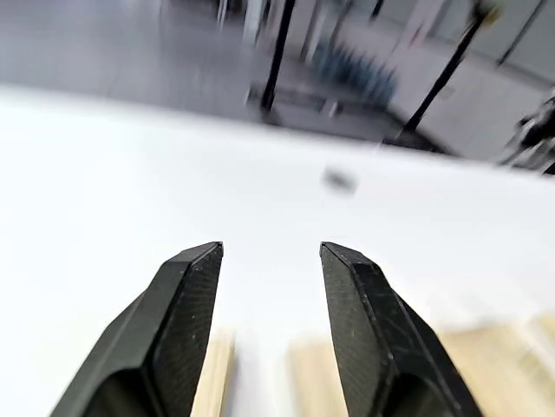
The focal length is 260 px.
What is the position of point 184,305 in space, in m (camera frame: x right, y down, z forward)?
(-0.023, 0.019, 0.066)

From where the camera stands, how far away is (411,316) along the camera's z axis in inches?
2.39

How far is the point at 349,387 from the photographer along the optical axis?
0.069 metres

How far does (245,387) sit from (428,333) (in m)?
0.150

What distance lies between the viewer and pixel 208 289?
0.277 ft

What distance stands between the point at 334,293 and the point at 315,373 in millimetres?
110

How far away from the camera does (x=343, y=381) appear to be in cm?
7.4

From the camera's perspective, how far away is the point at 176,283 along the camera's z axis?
67 millimetres

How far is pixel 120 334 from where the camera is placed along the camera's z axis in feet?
0.185

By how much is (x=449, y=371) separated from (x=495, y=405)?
0.661 feet

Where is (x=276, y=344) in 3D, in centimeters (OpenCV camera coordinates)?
(-0.1, 8.8, 19.9)

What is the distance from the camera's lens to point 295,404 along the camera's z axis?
0.173 m

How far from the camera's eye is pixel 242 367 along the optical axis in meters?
0.181

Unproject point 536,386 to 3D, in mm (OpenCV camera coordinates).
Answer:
(207, 126, 204)

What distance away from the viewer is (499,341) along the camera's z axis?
0.754 ft
